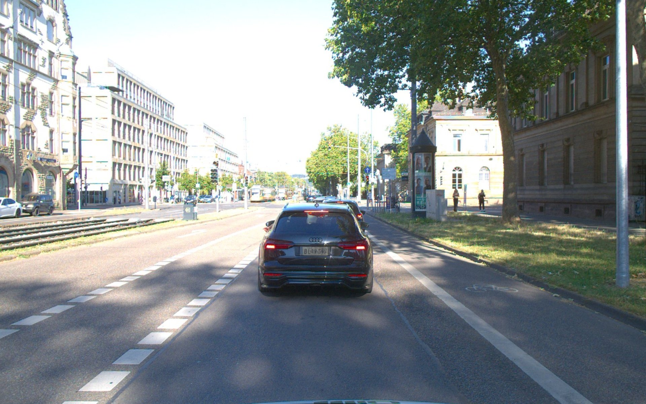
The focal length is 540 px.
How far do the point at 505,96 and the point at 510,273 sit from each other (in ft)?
66.7

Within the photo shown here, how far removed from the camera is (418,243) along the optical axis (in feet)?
62.2

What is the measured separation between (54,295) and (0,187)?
44.7m

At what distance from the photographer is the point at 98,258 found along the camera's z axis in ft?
42.7

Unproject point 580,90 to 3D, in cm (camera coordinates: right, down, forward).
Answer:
(1350, -552, 2910)

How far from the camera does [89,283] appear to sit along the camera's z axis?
375 inches

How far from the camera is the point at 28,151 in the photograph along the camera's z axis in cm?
4927

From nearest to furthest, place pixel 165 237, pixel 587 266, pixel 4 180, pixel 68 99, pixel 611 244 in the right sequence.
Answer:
pixel 587 266 → pixel 611 244 → pixel 165 237 → pixel 4 180 → pixel 68 99

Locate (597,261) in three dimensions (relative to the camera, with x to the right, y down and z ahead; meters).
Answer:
(5.46, 1.21, 11.04)

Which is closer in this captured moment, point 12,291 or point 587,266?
point 12,291

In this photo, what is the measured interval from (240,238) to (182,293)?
11.5m

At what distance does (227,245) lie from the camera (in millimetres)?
17190

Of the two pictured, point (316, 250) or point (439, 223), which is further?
point (439, 223)

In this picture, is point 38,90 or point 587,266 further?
point 38,90

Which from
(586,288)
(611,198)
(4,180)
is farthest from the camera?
(4,180)

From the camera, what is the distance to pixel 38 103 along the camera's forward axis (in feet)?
168

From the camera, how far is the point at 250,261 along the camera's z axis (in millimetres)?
13302

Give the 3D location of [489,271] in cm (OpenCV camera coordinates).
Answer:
(347, 149, 1168)

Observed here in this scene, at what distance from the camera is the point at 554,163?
32192 millimetres

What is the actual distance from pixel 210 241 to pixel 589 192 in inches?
787

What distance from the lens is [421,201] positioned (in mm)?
33395

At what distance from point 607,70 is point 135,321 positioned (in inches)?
1056

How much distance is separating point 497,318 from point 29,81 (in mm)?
53108
